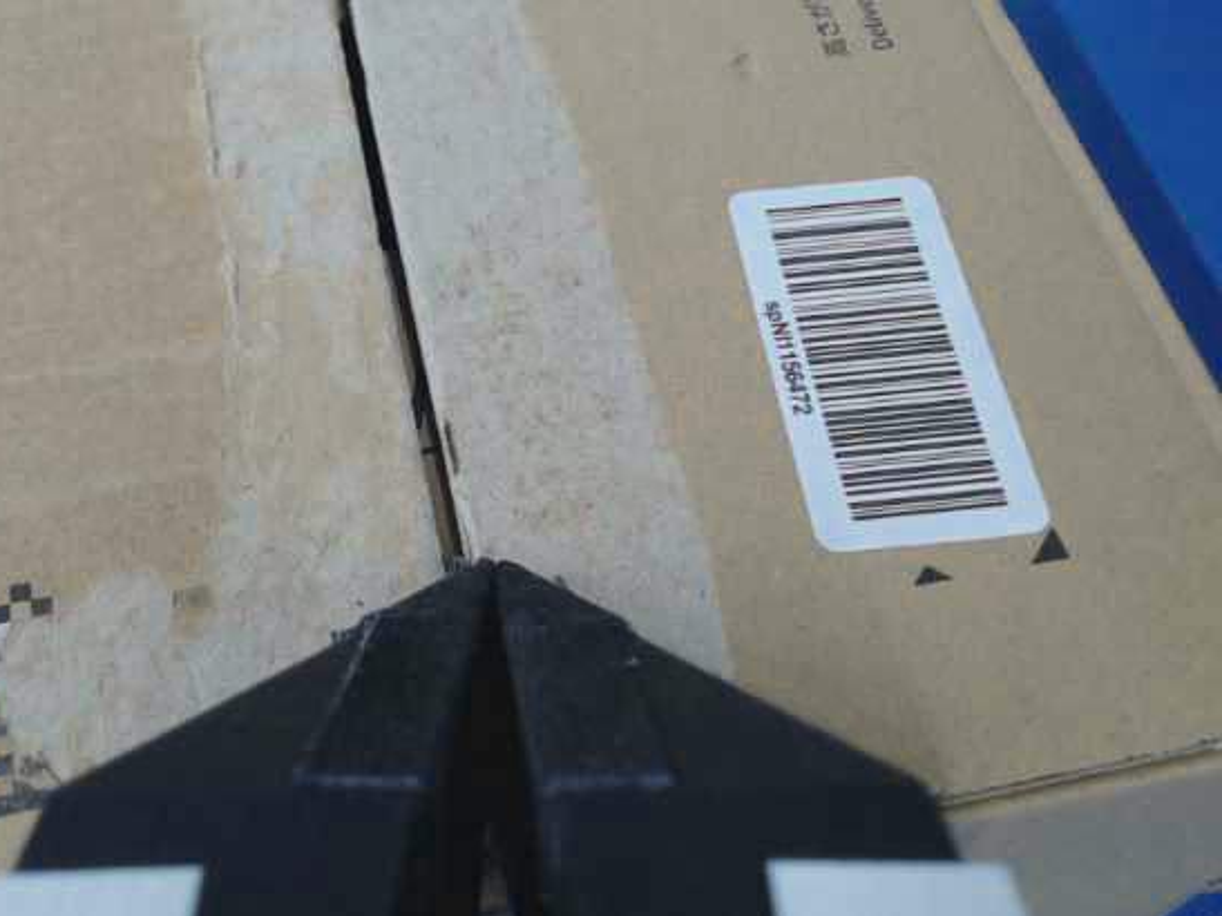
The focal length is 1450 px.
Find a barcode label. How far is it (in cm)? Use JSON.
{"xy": [905, 441], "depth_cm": 18.0}
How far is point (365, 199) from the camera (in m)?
0.206
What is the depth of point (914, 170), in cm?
20.3
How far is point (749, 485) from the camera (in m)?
0.177
